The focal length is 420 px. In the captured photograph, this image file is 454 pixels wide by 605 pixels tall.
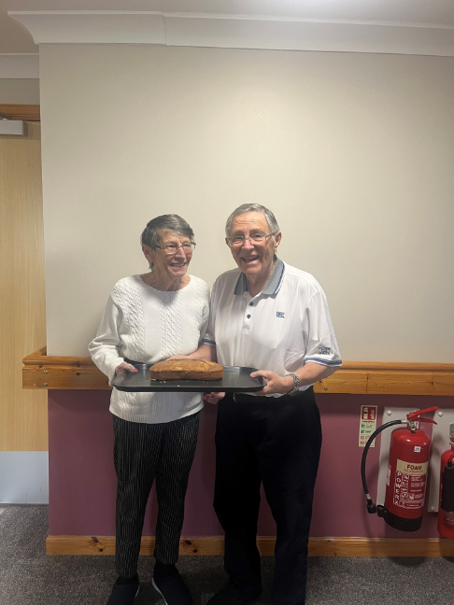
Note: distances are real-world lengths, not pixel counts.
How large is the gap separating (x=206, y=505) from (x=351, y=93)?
2.17 metres

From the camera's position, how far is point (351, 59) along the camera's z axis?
78.6 inches

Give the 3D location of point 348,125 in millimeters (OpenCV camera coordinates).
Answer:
(590, -857, 2023)

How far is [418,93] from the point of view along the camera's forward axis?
2.02m

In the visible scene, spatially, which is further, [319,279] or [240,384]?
[319,279]

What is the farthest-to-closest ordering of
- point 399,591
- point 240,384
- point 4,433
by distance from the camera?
point 4,433
point 399,591
point 240,384

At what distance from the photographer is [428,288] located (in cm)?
209

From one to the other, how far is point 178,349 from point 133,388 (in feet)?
0.95

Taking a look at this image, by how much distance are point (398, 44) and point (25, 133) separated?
6.74 feet

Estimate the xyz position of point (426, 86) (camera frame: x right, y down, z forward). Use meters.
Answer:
(0.97, -1.05, 2.02)

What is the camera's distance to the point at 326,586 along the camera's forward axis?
76.6 inches

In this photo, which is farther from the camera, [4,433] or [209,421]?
[4,433]

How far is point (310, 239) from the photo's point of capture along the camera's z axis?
205cm

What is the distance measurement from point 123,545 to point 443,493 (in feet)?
4.97

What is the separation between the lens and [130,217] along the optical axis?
2008 millimetres

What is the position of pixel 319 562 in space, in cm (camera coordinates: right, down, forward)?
(47, 131, 211)

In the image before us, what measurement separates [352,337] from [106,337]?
119 centimetres

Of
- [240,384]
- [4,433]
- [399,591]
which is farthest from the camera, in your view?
[4,433]

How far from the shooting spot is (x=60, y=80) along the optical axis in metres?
1.96

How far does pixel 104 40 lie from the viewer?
1.94 meters

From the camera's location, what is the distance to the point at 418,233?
207cm

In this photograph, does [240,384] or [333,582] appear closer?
[240,384]

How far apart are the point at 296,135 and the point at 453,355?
1.35 metres
